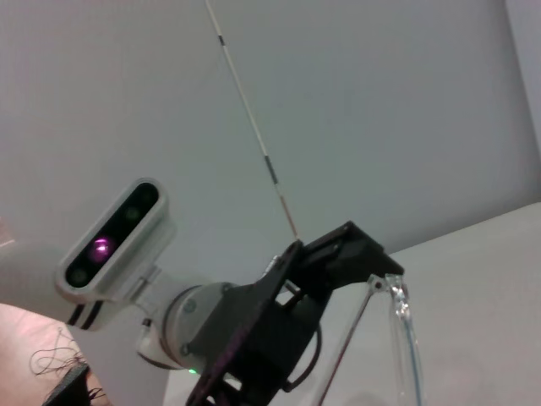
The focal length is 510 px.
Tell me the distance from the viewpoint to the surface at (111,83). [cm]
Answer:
About 65.5 centimetres.
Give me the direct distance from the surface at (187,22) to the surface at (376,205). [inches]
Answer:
About 14.1 inches.
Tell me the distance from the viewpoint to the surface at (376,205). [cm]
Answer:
About 74.7 centimetres.
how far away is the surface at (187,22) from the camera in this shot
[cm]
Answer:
About 63.8 centimetres.
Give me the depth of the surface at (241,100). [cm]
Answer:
About 67.7 centimetres.
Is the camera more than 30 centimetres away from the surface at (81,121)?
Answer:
Yes.
